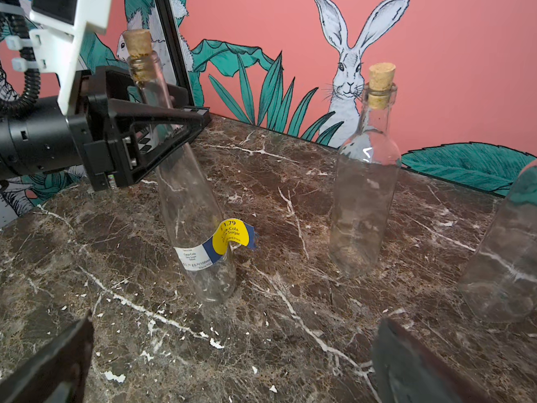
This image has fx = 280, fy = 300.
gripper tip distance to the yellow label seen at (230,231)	25 cm
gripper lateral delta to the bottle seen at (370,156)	14 cm to the right
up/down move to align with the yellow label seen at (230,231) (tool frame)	12 cm down
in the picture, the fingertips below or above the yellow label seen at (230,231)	below
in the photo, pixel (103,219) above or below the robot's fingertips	above
